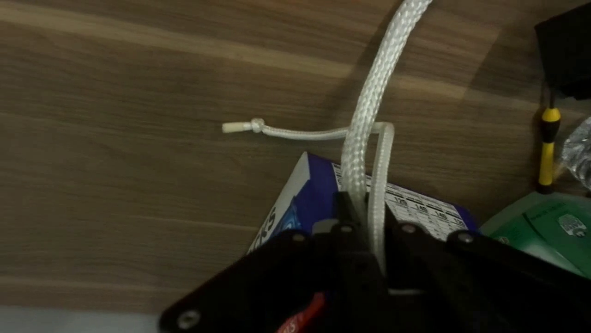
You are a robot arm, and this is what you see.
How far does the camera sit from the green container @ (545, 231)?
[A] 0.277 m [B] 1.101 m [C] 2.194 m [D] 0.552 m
A
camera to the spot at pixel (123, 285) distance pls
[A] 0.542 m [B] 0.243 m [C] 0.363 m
C
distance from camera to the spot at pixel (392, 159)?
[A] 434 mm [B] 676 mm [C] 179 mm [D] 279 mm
D
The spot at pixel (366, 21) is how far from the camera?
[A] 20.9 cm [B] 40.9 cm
A
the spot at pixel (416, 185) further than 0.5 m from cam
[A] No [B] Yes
A
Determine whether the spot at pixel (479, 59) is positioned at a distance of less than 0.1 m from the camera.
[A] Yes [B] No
B
